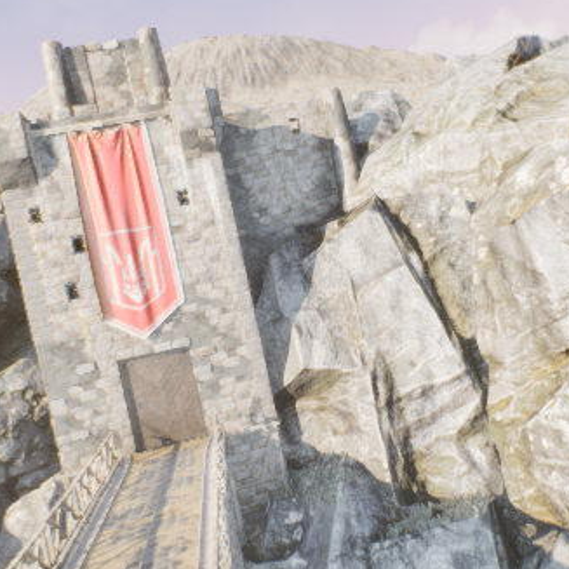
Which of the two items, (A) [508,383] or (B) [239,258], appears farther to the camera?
(B) [239,258]

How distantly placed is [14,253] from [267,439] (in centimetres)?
1304

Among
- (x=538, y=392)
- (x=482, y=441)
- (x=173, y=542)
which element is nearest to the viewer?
(x=173, y=542)

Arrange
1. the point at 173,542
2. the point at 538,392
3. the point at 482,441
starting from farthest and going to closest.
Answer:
the point at 482,441 → the point at 538,392 → the point at 173,542

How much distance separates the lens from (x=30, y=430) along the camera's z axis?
2435 centimetres

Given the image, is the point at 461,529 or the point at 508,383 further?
the point at 508,383

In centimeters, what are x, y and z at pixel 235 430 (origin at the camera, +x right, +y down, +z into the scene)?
(-205, 623, 2388)

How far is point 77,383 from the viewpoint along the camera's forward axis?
23268mm

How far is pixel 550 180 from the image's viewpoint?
813 inches

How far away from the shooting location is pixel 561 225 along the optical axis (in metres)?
19.4

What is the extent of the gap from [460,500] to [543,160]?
13.2 metres

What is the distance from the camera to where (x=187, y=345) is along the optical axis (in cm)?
2373

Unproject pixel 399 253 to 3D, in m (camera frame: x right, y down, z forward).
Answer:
(5.05, -1.39, 24.21)

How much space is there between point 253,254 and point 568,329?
1443 cm

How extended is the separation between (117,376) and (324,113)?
1588 cm

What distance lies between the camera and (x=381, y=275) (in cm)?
2436

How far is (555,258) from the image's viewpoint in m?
19.2

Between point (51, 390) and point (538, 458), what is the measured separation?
18.8 metres

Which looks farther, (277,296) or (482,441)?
(277,296)

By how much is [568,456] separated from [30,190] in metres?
22.4

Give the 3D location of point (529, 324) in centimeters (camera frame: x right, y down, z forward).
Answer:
(901, 145, 2016)

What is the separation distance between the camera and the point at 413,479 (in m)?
21.6

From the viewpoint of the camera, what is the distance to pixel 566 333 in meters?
18.4
